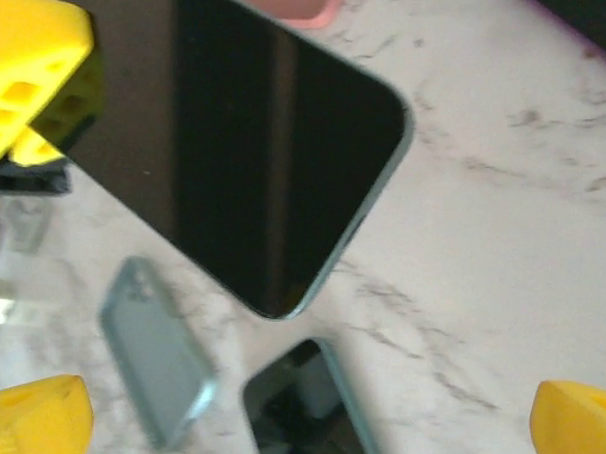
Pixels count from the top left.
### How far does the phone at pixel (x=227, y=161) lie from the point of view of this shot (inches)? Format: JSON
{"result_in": 5.1}

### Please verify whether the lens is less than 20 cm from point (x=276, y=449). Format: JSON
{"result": false}

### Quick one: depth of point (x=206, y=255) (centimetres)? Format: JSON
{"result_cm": 13.2}

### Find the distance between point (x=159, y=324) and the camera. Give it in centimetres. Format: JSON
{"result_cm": 35.7}

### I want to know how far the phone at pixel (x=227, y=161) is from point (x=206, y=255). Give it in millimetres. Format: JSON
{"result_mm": 27}

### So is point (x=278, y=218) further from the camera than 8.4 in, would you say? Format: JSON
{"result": false}

